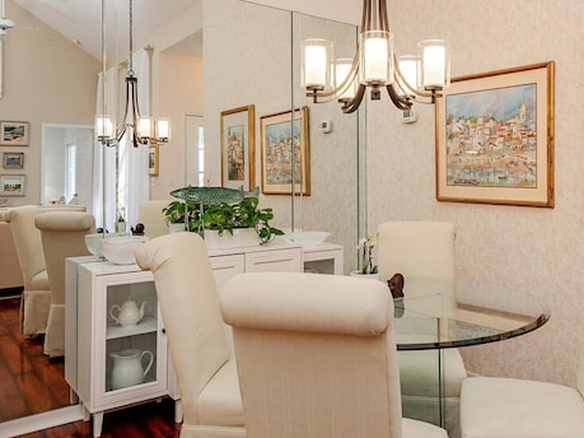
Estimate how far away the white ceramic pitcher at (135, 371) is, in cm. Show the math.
Edge pixels: (110, 357), (154, 357)
Physical size: about 21.8 cm
Size in the image = 154 - 110 = 44 px
Focal length: about 530 px
Distance = focal length * physical size / size in the image = 530 * 21.8 / 44 = 262.6 cm
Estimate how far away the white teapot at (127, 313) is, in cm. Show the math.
Edge pixels: (109, 313), (144, 313)
Physical size: about 17.6 cm
Size in the image = 144 - 109 = 35 px
Distance = focal length * physical size / size in the image = 530 * 17.6 / 35 = 266.5 cm
